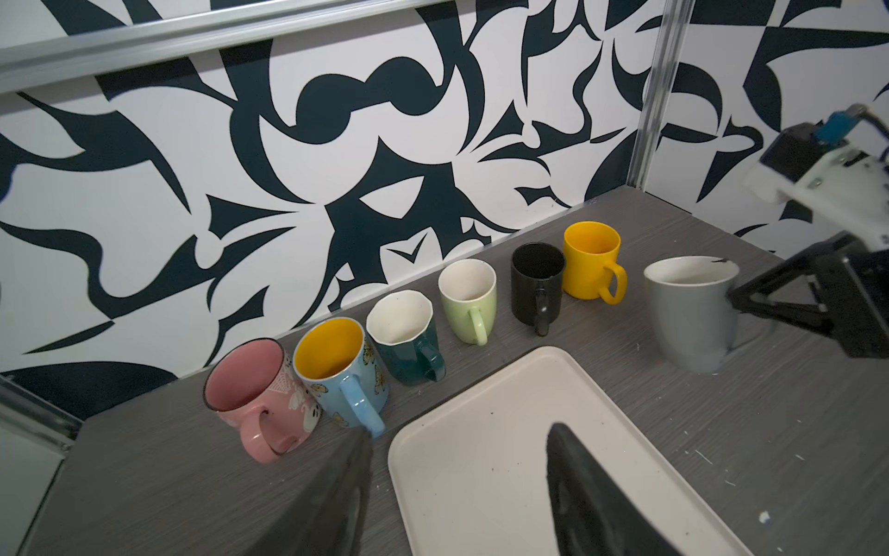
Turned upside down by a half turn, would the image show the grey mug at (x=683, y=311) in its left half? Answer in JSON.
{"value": "yes"}
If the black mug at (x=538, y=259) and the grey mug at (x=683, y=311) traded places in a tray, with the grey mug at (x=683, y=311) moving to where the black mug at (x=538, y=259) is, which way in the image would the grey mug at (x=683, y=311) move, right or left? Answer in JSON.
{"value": "left"}
